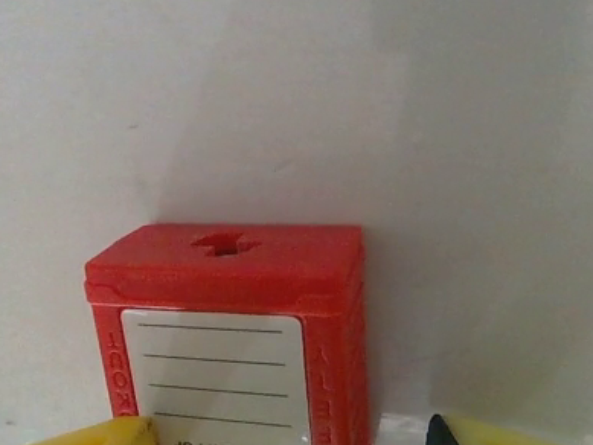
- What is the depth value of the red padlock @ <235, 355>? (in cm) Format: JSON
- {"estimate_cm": 8.3}
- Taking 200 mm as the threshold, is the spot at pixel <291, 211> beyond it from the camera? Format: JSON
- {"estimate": false}
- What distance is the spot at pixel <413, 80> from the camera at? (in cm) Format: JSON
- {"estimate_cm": 8.6}
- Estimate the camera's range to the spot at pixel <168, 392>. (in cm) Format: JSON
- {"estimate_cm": 8.8}
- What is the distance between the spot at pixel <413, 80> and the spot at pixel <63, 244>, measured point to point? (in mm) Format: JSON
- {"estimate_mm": 68}
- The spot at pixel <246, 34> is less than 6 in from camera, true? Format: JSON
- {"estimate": true}
